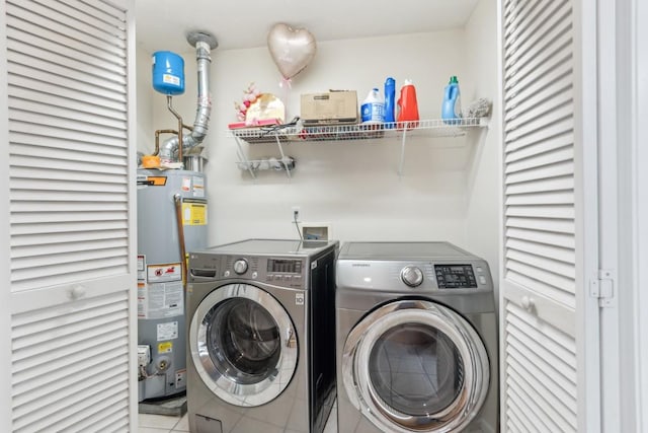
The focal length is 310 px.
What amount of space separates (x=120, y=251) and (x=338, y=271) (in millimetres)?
909

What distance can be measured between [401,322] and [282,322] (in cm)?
56

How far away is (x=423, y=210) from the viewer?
2.28 m

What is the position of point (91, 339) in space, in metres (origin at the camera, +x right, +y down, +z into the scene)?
(-0.82, 0.43, 1.08)

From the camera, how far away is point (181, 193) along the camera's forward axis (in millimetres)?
2020

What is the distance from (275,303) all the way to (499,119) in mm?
1235

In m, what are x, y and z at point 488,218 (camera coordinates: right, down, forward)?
(0.97, 0.01, 1.81)

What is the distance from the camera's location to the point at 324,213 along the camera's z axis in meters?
2.38

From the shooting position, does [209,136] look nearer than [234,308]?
No

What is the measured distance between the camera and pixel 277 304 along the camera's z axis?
149cm

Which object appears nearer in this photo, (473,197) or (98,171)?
(98,171)

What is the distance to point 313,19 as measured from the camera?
6.91 feet

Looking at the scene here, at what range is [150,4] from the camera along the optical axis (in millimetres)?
1912

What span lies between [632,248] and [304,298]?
3.80 ft

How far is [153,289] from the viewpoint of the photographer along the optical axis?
191 cm

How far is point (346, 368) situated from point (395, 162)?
148 centimetres

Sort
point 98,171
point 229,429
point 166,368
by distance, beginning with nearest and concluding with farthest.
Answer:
point 98,171, point 229,429, point 166,368

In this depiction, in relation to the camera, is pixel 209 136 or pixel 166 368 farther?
pixel 209 136

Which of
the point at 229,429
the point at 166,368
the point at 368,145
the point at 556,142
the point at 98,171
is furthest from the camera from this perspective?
the point at 368,145

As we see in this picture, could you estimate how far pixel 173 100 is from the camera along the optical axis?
8.31 ft

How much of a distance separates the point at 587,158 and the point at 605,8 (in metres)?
0.33

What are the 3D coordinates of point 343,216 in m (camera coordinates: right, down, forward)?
(0.15, 0.00, 2.37)

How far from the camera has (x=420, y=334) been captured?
1455 millimetres
